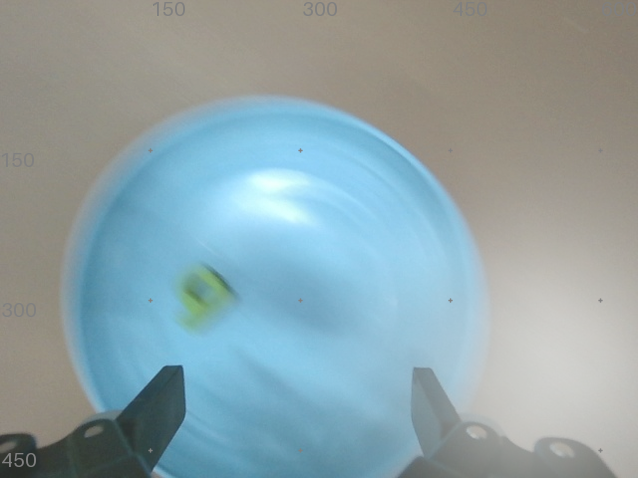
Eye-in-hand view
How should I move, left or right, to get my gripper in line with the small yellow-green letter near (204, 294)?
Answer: left
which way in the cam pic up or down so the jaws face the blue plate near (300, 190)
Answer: up
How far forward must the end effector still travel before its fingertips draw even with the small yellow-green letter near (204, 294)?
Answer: 4.3 cm
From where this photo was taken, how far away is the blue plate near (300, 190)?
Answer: 19.9 cm
